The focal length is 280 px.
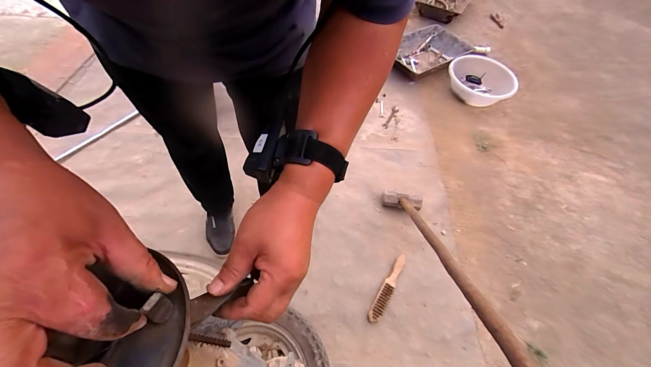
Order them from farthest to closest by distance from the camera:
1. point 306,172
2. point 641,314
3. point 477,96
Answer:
1. point 477,96
2. point 641,314
3. point 306,172

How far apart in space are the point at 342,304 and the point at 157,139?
3.426ft

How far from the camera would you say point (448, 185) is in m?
1.18

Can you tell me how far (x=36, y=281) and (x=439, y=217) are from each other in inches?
44.42

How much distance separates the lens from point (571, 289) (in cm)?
92.8

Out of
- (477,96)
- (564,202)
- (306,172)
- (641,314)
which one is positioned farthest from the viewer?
(477,96)

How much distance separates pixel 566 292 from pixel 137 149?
5.556ft

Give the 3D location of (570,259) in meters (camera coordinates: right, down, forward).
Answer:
(0.857, 0.266, 0.980)

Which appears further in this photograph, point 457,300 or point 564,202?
point 564,202

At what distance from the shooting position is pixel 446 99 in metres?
1.52

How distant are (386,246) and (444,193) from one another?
358mm

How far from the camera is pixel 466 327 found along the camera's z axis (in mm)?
890

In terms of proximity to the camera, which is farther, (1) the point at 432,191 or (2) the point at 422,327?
(1) the point at 432,191

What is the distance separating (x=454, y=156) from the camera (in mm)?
1325

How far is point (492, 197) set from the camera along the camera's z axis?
44.65 inches

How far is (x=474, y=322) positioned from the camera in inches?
35.72

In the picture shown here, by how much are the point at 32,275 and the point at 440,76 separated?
1.81m

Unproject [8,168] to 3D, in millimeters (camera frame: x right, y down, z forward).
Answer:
(-186, -9, 164)

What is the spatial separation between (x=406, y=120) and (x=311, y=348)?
1.09 meters

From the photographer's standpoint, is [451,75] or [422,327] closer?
[422,327]

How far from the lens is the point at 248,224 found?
262mm

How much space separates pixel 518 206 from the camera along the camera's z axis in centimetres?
113.7

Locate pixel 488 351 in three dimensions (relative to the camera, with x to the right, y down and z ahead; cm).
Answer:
(49.5, 50.9, 85.0)
